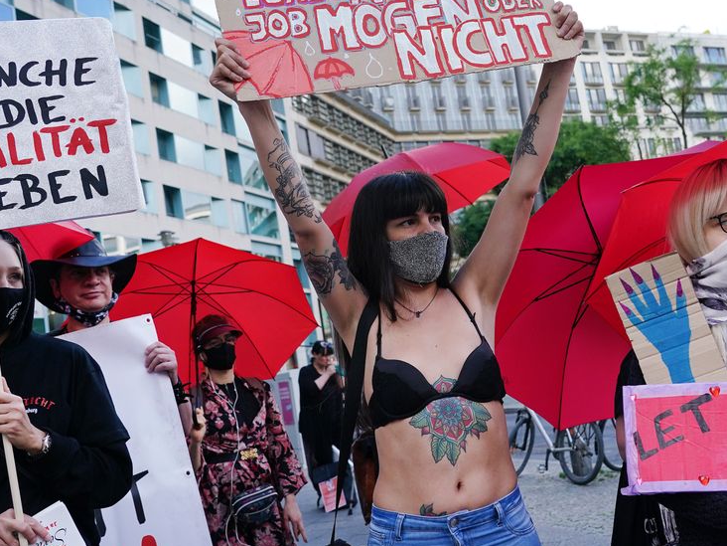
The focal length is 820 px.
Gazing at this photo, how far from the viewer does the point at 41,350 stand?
2513mm

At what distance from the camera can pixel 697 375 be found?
201 centimetres

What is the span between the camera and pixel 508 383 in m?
2.91

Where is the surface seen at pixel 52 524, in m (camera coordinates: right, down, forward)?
(-0.85, 0.69, 2.30)

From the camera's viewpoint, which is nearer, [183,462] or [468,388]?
[468,388]

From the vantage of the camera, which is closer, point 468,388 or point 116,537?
point 468,388

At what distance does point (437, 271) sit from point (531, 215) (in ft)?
1.94

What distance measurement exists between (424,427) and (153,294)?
2812 mm

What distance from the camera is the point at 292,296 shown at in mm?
4760

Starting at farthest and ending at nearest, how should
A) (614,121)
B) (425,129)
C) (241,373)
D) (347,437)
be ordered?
(425,129)
(614,121)
(241,373)
(347,437)

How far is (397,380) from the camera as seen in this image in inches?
88.5

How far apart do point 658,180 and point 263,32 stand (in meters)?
1.32

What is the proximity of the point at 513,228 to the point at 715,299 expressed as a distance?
0.68 metres

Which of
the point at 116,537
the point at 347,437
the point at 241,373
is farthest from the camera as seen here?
the point at 241,373

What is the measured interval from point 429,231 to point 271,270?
2.36 meters

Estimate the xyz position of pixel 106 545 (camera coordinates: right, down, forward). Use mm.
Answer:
(-1086, 1156, 3544)

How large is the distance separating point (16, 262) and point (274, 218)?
1517 inches

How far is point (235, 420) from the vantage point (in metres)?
4.28

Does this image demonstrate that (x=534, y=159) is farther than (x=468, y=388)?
Yes

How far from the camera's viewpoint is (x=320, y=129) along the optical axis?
1868 inches

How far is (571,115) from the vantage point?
77954 millimetres

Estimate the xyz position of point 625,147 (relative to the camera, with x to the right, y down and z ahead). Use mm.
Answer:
(13555, -6475, 41411)

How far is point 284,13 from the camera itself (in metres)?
2.65
